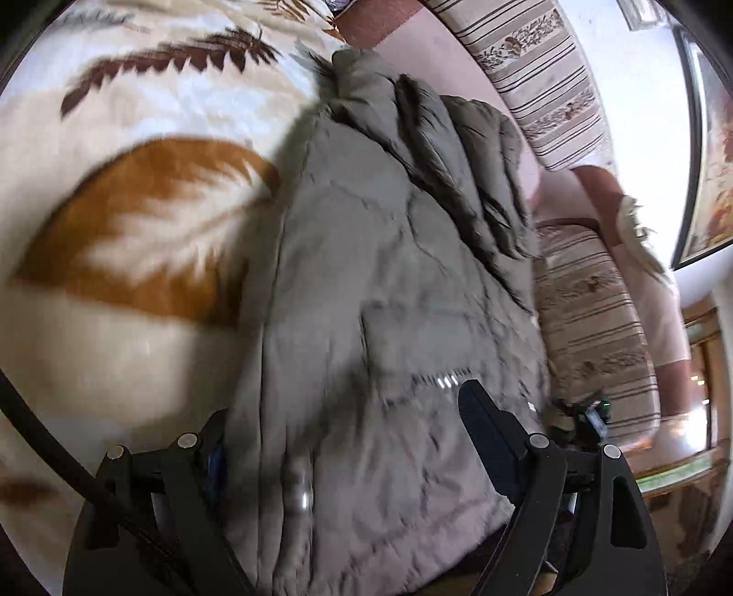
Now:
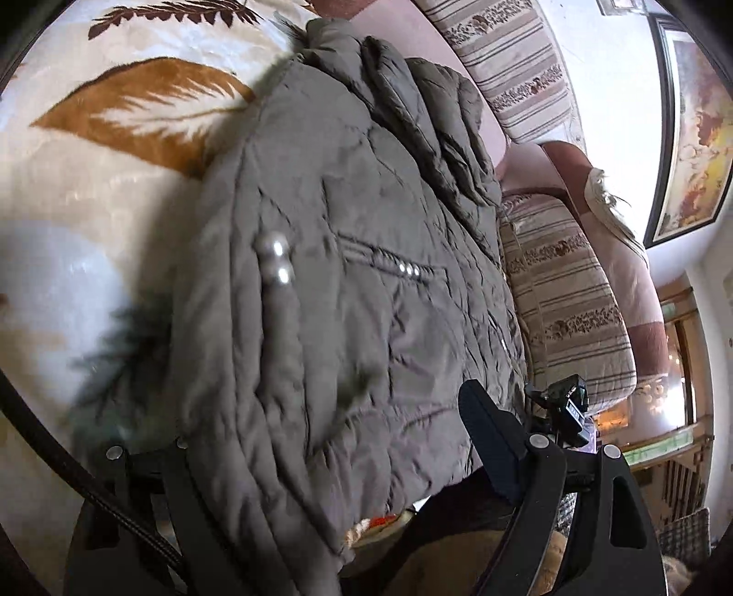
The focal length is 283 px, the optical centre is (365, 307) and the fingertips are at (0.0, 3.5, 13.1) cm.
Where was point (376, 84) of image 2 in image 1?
[415, 142]
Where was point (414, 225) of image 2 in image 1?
[454, 323]
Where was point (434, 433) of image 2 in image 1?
[455, 526]
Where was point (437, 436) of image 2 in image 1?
[458, 528]
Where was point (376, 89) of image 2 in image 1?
[415, 147]
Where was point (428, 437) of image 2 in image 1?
[450, 530]
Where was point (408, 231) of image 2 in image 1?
[448, 334]
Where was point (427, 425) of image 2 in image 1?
[450, 520]
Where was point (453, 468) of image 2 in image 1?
[468, 546]
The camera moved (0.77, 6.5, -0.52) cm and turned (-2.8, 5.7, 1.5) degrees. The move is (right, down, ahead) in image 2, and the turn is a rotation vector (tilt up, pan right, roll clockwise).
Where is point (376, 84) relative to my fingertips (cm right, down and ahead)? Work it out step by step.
Match in image 1: (415, 142)
Lens distortion: too large to triangulate
Depth by eye ≈ 21.0 cm
Right of the camera ≈ 1.1 cm
Down from the camera ≈ -21.4 cm
Offset = (right, down, depth) - fingertips = (1.1, -21.4, 21.0) - (0.0, 3.5, 13.1) = (1.1, -24.9, 7.9) cm
Between the fingers? no
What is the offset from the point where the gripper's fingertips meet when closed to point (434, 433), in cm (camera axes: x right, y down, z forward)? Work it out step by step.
Match in image 1: (455, 526)
Lens distortion: too large to triangulate
Depth by eye ≈ 16.0 cm
Right of the camera ≈ 4.3 cm
Down from the camera ≈ 7.8 cm
Offset = (right, down, depth) - fingertips = (4.3, 7.8, 16.0) - (0.0, 3.5, 13.1) = (4.3, 4.3, 2.9) cm
Between the fingers? no
